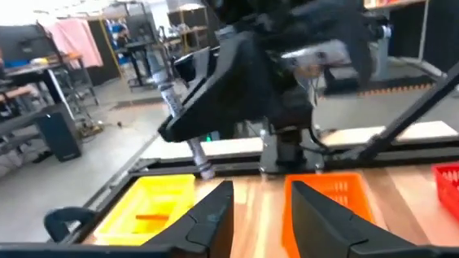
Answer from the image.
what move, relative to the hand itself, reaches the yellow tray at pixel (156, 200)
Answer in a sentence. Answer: Relative to the gripper's fingertips, the yellow tray at pixel (156, 200) is positioned 6.9 inches to the left, 8.5 inches down and 13.9 inches forward.
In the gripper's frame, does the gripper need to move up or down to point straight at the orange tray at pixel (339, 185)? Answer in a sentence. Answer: To aim directly at the orange tray at pixel (339, 185), the end effector must shift, in its own frame, down.
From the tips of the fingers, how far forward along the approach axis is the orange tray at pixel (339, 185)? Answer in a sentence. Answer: Only counting the approach direction, the orange tray at pixel (339, 185) is forward of the fingertip plane by 10.9 inches.
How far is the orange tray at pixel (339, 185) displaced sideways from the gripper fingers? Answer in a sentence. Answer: The left-right offset of the orange tray at pixel (339, 185) with respect to the end effector is 5.7 inches to the right.
